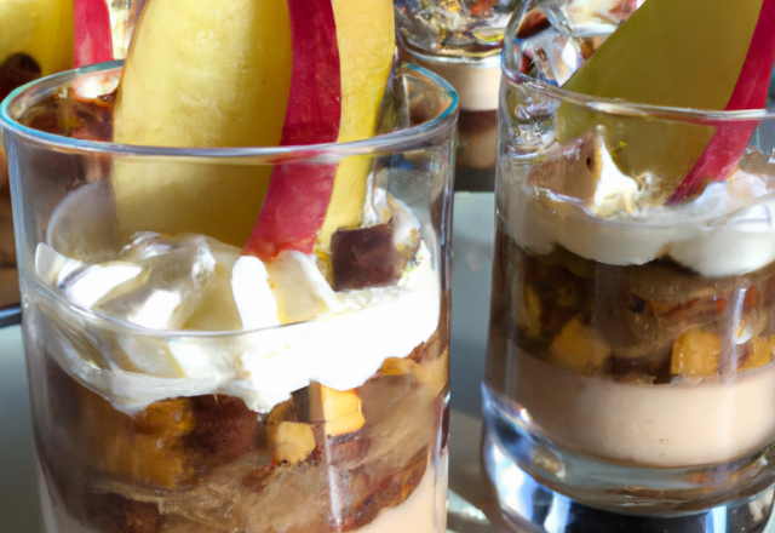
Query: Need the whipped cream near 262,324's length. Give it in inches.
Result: 2.3 inches
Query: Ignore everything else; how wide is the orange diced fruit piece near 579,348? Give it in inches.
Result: 0.5 inches
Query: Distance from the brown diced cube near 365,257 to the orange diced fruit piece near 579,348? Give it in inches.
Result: 3.0 inches
